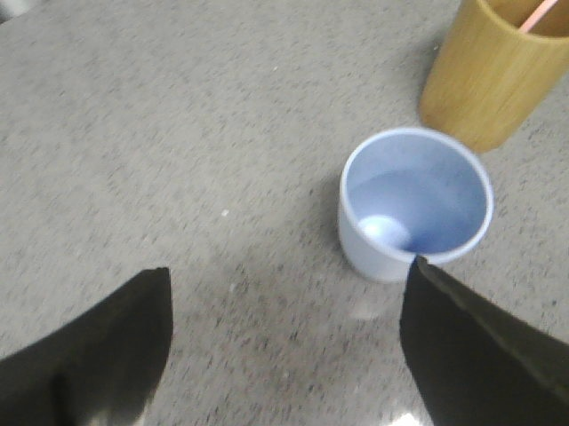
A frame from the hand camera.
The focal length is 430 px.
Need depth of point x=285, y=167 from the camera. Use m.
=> Close to 0.355 m.
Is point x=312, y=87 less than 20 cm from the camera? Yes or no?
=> No
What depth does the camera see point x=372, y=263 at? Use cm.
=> I'd say 25.1 cm.
